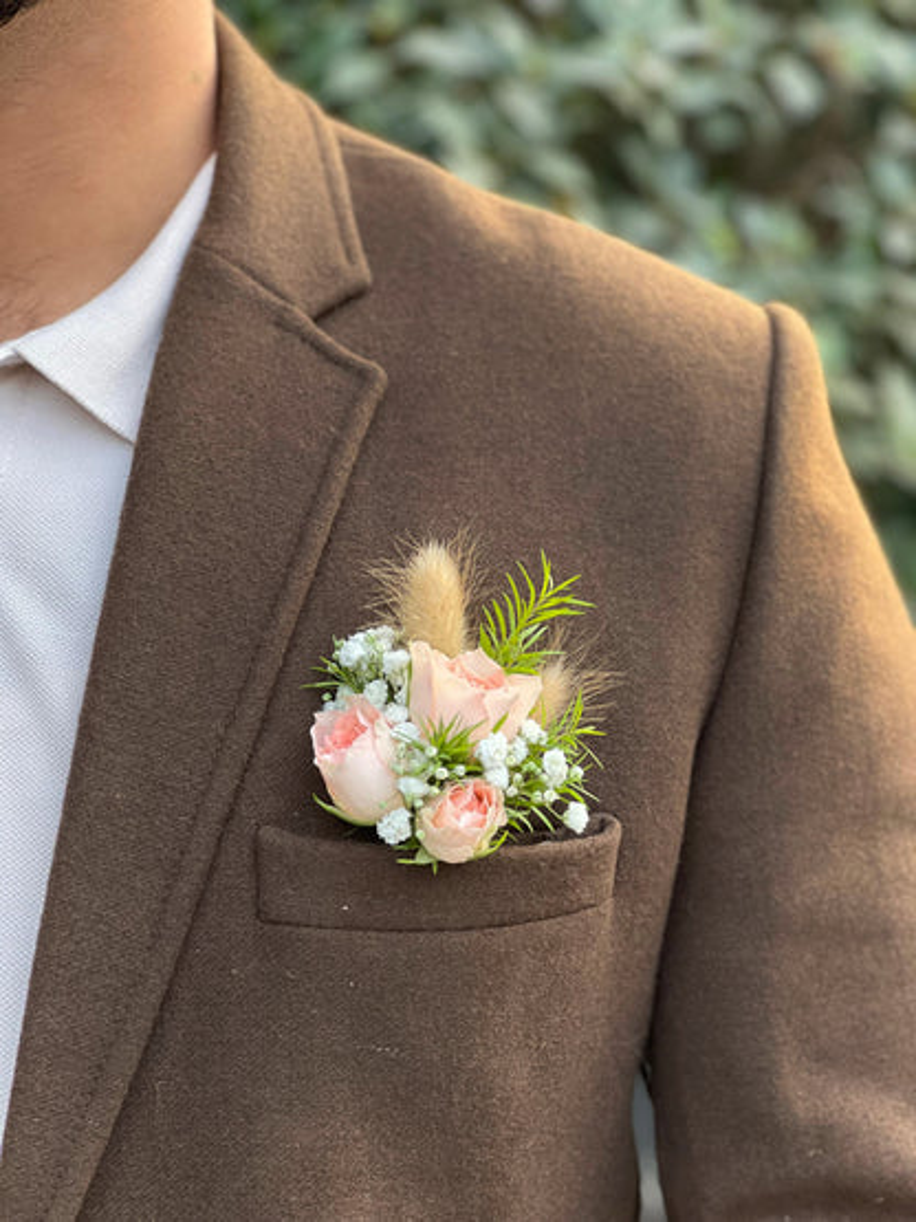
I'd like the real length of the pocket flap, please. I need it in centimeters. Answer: around 10.6cm
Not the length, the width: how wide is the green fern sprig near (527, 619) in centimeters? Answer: around 2.5cm
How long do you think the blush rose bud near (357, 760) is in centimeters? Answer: around 3.6cm
